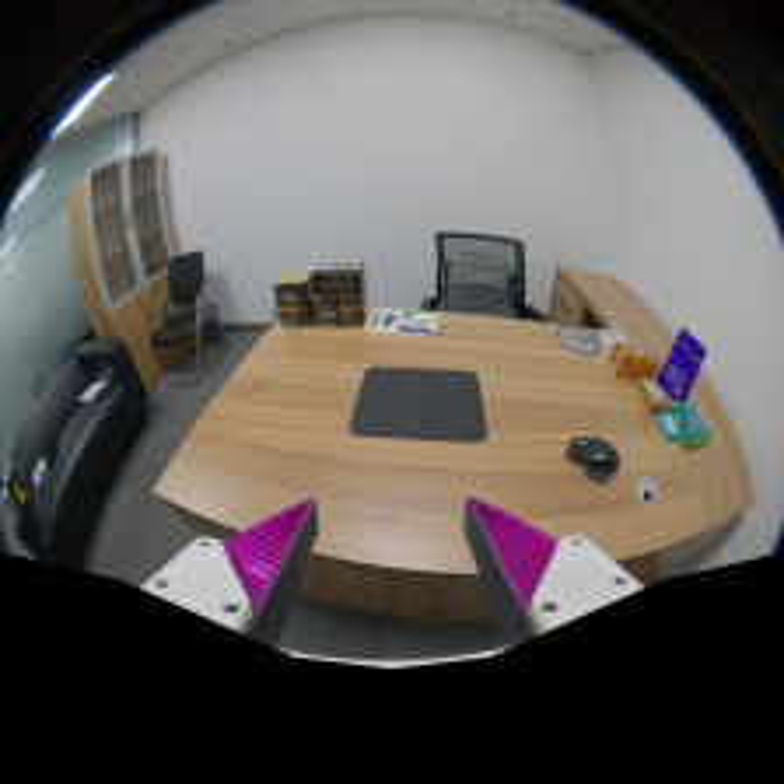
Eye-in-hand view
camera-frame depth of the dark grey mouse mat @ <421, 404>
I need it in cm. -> 61.8 cm
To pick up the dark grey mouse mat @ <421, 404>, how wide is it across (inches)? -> 10.2 in
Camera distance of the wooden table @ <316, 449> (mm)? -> 536 mm
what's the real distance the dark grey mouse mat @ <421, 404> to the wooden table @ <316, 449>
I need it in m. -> 0.227 m
